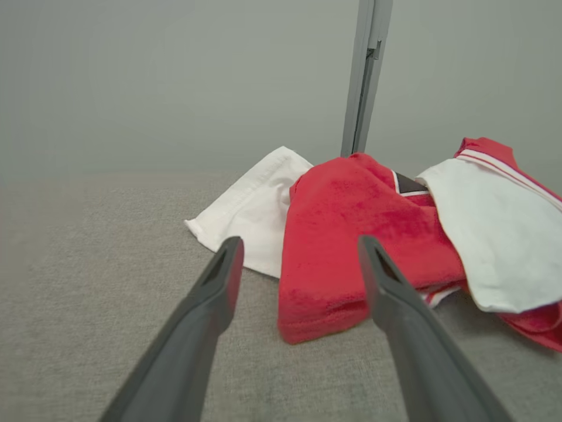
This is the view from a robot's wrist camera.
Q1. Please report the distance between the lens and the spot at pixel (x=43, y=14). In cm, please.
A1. 49.2 centimeters

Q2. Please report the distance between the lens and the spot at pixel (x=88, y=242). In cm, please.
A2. 25.9 centimeters

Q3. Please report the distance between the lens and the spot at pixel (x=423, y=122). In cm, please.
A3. 67.7 centimeters

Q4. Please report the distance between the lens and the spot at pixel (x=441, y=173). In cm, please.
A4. 22.4 centimeters

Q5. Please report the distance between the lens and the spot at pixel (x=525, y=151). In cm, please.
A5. 73.4 centimeters

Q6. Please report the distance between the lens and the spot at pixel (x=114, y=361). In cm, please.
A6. 16.9 centimeters

